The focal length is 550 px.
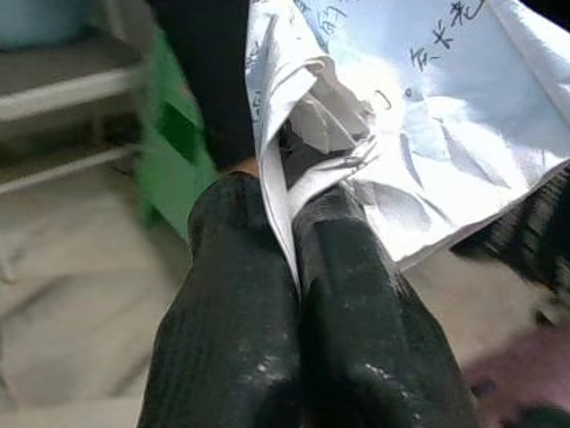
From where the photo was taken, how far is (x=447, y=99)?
118 millimetres

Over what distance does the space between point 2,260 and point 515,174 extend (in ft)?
3.787

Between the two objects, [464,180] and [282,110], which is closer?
[282,110]

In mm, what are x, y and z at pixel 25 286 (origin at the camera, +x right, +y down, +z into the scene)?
(-532, 148, 1100)

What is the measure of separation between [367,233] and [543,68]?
0.198 feet

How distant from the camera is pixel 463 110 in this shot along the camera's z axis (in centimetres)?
11.7

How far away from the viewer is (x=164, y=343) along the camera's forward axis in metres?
0.062

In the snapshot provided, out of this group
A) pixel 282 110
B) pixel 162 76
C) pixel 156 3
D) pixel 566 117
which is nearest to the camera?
pixel 282 110

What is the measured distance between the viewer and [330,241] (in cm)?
6.8

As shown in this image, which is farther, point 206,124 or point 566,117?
point 206,124

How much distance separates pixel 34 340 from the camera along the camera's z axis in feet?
3.314

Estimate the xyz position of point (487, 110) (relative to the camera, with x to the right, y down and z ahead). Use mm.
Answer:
(41, -21, 115)

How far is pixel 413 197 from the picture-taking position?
0.334 feet

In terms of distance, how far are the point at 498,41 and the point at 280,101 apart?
58 mm

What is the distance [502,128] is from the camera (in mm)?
114

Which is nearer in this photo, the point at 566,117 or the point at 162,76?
the point at 566,117

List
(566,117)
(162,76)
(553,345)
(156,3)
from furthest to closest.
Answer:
1. (162,76)
2. (156,3)
3. (553,345)
4. (566,117)

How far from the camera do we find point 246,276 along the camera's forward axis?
0.205 ft

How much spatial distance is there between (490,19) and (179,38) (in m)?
0.748

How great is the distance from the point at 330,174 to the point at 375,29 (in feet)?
0.165

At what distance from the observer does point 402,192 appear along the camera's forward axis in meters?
0.101

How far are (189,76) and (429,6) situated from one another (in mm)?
710

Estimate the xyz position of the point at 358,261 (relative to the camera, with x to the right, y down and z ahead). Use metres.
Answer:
(0.008, 0.005, 0.066)
